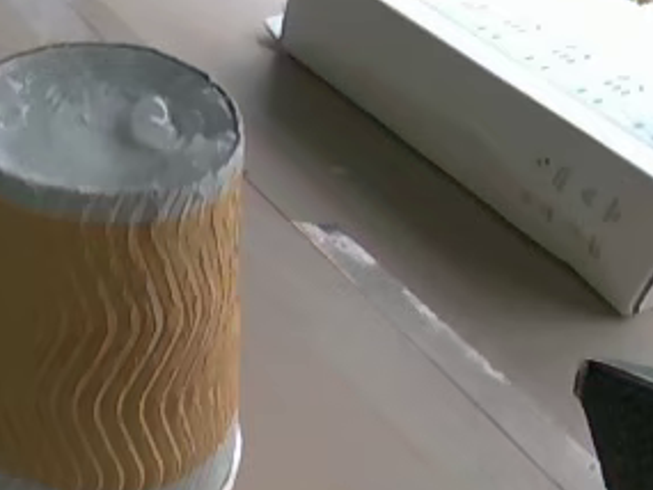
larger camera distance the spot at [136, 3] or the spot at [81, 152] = The spot at [136, 3]
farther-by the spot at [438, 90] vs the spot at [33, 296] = 31 centimeters
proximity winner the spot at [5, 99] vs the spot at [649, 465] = The spot at [649, 465]
